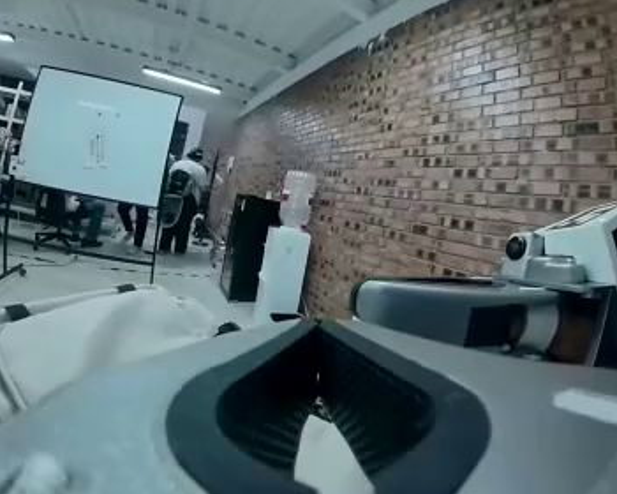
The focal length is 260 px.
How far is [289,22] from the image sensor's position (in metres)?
2.123

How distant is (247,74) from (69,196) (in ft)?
9.919

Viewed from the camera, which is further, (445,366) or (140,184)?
(140,184)

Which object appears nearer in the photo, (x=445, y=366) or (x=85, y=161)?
(x=445, y=366)

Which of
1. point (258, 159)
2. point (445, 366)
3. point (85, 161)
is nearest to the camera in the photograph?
point (445, 366)

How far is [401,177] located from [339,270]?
30.73 inches

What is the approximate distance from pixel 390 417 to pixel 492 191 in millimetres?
1234

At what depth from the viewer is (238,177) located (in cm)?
397.7

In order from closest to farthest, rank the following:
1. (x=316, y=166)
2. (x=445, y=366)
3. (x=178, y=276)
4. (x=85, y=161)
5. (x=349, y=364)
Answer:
(x=445, y=366) → (x=349, y=364) → (x=85, y=161) → (x=316, y=166) → (x=178, y=276)

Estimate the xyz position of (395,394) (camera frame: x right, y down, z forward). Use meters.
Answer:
(0.025, 0.044, 0.075)

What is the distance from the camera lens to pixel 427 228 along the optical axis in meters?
1.292

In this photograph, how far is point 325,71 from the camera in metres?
2.159

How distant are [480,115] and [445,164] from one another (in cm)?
29.6

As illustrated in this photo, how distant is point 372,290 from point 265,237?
7.727ft

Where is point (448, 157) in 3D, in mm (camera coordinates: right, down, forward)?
(703, -421, 1178)

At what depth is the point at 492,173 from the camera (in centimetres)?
99.4

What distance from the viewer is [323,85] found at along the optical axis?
2170mm

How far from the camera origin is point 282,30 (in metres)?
2.303

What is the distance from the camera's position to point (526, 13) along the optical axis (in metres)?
0.715

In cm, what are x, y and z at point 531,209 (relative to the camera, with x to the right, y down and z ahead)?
(88.2, -11.0, 86.8)

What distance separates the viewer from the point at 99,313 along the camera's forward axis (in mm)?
294

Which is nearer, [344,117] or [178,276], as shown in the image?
[344,117]

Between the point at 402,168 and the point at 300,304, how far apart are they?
1.358m
